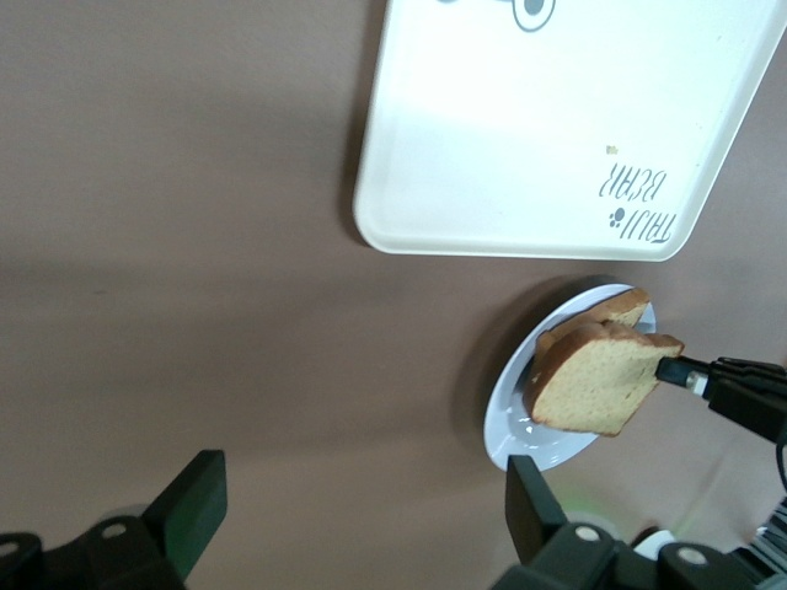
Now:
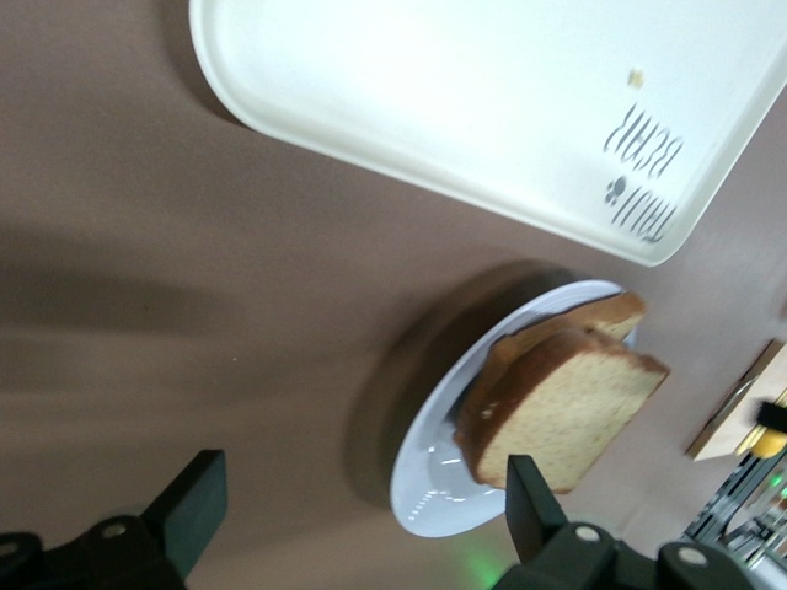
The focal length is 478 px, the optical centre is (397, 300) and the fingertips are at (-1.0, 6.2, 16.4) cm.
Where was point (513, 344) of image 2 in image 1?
[550, 336]
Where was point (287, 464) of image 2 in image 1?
[416, 428]
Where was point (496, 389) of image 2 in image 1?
[540, 365]
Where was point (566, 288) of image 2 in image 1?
[584, 294]
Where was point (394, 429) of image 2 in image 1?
[481, 399]
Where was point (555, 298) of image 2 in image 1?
[578, 301]
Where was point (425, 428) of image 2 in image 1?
[501, 395]
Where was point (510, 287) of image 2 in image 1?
[549, 295]
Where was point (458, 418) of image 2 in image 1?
[523, 387]
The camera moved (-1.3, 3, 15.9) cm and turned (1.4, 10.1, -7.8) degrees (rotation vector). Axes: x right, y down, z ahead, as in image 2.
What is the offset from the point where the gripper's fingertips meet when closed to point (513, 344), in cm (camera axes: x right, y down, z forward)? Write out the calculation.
Same point in image 1: (550, 336)
Lens distortion: small
Corrected for the turn = (550, 336) rotated by (-1.4, -10.1, 7.8) degrees = (455, 360)
Shift in x = 455 - 513 = -58 px
Pixels from centre = 455 - 397 = 58 px
Depth = (focal length * move right - pixels from centre * move ahead) / shift = (478 * (-1.3) - 58 * 15.9) / (-58) = (-621.4 - 922.2) / (-58) = -1543.6 / (-58) = 26.6 cm
Right of the camera = (x - centre x) * depth / focal length = (513 - 397) * 26.6 / 478 = 6.5 cm
Down from the camera = (y - centre y) * depth / focal length = (344 - 300) * 26.6 / 478 = 2.4 cm
Offset = (right, down, depth) - fingertips = (6.5, 2.4, 26.6) - (-1.0, 6.2, 16.4) = (7.5, -3.8, 10.2) cm
Between the fingers? no
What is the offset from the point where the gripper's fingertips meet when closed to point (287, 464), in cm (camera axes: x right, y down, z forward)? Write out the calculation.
Same point in image 1: (416, 428)
Lens distortion: small
Corrected for the turn = (416, 428) rotated by (-1.4, -10.1, 7.8) degrees = (313, 438)
Shift in x = 313 - 287 = 26 px
Pixels from centre = 313 - 397 = -84 px
Depth = (focal length * move right - pixels from centre * move ahead) / shift = (478 * (-1.3) - (-84) * 15.9) / 26 = (-621.4 - (-1335.6)) / 26 = 714.2 / 26 = 27.5 cm
Right of the camera = (x - centre x) * depth / focal length = (287 - 397) * 27.5 / 478 = -6.3 cm
Down from the camera = (y - centre y) * depth / focal length = (464 - 300) * 27.5 / 478 = 9.4 cm
Offset = (right, down, depth) - fingertips = (-6.3, 9.4, 27.5) - (-1.0, 6.2, 16.4) = (-5.3, 3.2, 11.1) cm
Between the fingers? no
